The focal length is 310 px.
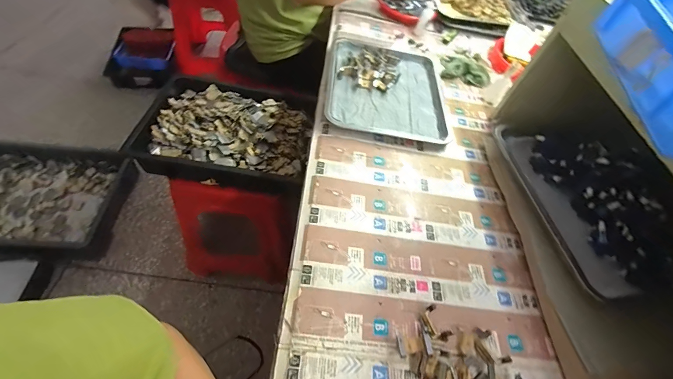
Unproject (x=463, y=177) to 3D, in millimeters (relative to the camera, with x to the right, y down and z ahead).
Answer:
(239, -23, 585)

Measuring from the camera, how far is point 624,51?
1.054 feet

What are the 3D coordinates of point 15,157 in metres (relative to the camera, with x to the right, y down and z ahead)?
(-1.236, -0.124, 1.200)

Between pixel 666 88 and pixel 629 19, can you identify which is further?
pixel 629 19

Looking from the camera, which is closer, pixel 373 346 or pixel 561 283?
pixel 373 346

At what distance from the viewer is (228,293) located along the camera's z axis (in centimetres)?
107.0

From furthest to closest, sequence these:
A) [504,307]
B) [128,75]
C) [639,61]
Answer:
[128,75] → [504,307] → [639,61]

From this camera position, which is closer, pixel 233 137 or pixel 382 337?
pixel 382 337

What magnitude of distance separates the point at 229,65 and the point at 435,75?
30.40 inches

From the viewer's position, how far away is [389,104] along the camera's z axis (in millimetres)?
668

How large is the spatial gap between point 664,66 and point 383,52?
1.841ft

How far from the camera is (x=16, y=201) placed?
3.763 ft

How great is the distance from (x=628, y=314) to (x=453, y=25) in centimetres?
80.0

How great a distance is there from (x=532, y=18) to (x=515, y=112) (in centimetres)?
59.9

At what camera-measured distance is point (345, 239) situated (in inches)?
18.79

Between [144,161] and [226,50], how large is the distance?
2.021 feet

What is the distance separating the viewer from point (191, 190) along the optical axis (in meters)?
0.783

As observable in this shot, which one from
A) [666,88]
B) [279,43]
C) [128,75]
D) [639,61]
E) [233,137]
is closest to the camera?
[666,88]

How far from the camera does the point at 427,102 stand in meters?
0.686

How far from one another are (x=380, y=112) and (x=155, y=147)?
0.545m

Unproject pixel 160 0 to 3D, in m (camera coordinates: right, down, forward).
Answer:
(-0.997, -1.074, 1.768)

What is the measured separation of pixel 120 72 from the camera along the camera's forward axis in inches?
60.11

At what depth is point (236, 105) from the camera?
827 millimetres
